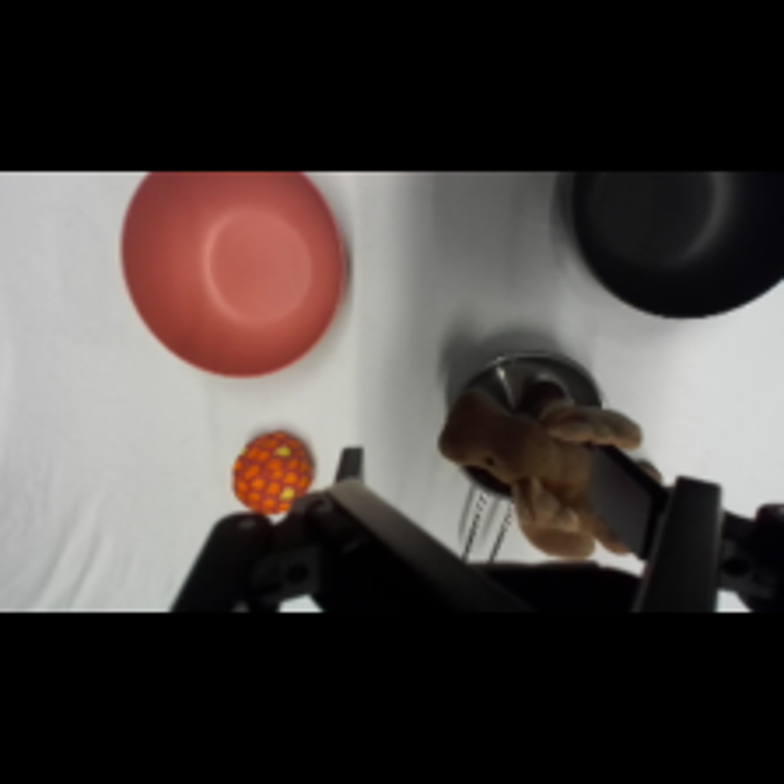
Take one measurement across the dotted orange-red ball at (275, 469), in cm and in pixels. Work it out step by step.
Actual size ≈ 7.4 cm
Endpoints: (243, 502), (302, 442)
Size in pixels = √((302 − 243)² + (502 − 442)²) = 84 px
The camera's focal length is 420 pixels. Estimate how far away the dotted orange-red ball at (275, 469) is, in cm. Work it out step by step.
Distance = focal length × actual size ÷ size in pixels = 420 × 7.4 ÷ 84 = 37.0 cm
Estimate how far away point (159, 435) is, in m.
0.428
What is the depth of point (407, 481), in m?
0.427
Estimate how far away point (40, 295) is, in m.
0.397
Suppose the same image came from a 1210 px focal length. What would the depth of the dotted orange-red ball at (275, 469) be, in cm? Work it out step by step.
Distance = focal length × actual size ÷ size in pixels = 1210 × 7.4 ÷ 84 = 106.6 cm
